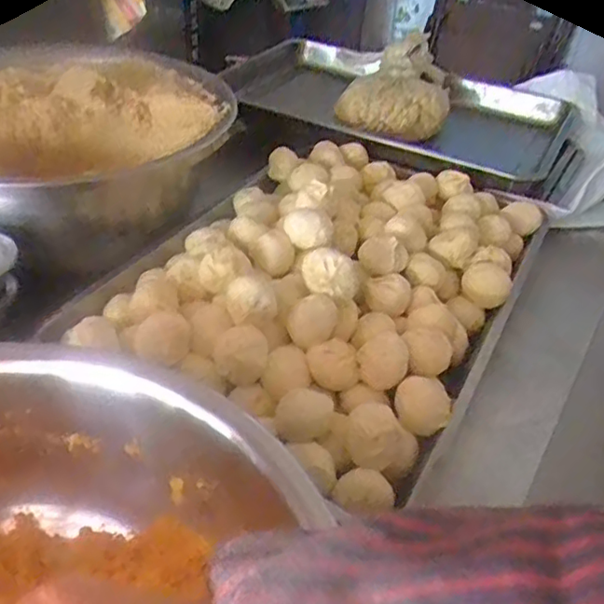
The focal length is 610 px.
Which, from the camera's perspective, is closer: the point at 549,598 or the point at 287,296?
the point at 549,598

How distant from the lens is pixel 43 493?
18.40 inches

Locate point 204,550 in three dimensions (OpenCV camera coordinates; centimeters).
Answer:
(-7.0, 17.7, 43.9)

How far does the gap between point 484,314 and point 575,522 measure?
0.42 metres

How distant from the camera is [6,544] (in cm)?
45.5

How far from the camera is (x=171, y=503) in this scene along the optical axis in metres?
0.46

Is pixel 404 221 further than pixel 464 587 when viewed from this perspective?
Yes

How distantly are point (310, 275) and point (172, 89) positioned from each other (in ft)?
1.25

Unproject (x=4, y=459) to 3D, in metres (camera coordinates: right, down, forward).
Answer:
(-0.220, 0.116, 0.454)

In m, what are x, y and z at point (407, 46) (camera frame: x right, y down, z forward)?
(0.175, -0.423, 1.015)

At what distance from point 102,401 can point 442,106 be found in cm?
79.6

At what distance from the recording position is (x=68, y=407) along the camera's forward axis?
17.45 inches

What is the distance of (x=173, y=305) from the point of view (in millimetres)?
624

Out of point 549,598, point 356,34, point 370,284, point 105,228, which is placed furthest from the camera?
point 356,34

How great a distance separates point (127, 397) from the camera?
1.413ft

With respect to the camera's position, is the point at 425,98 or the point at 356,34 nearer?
the point at 425,98

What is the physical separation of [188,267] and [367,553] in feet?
1.38

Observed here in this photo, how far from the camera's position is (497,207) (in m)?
0.81

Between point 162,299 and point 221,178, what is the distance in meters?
0.30

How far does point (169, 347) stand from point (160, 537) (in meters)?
0.16

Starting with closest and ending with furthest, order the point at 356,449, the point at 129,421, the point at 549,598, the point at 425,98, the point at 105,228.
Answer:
1. the point at 549,598
2. the point at 129,421
3. the point at 356,449
4. the point at 105,228
5. the point at 425,98

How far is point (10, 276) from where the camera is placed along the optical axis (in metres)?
0.63

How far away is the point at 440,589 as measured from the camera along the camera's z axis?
25.2 cm
